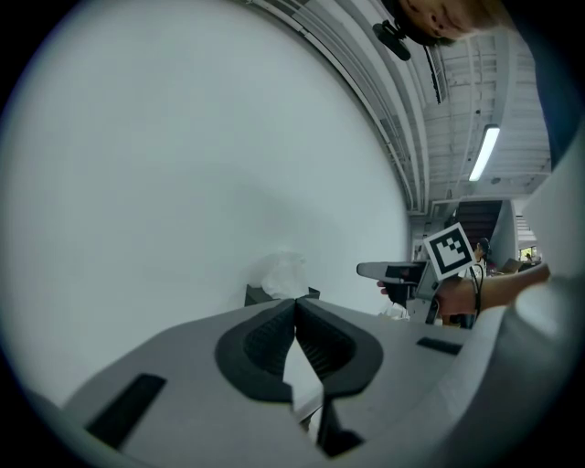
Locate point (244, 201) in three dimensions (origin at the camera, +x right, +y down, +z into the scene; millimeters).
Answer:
(-110, -72, 300)

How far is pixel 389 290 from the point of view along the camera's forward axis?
0.226 m

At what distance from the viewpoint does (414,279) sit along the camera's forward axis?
0.165 meters

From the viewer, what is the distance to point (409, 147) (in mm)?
1113

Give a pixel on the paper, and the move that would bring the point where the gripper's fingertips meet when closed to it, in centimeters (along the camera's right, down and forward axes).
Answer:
[284,272], offset (-2.9, 4.7, 23.0)

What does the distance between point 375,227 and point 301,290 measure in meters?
0.810

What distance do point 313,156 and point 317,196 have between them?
0.147m

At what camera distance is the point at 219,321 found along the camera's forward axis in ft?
0.221

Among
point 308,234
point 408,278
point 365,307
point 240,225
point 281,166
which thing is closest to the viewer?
point 408,278

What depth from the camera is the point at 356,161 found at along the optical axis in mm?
714

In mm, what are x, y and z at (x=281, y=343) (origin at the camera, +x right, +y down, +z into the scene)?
(-9, 80, 84)

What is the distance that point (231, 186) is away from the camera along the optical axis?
28.0 centimetres

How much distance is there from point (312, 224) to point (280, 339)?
388mm

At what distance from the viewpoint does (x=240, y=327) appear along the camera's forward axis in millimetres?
64

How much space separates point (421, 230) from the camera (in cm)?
286.2

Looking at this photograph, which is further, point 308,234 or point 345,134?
point 345,134

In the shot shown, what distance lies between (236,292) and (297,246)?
0.684 feet

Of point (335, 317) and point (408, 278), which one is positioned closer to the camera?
point (335, 317)
